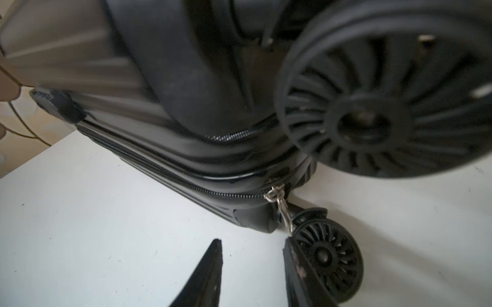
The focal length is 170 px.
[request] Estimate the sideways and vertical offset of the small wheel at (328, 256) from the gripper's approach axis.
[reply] right: 2.4 in, down: 1.4 in
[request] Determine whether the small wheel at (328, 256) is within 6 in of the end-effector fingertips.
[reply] yes
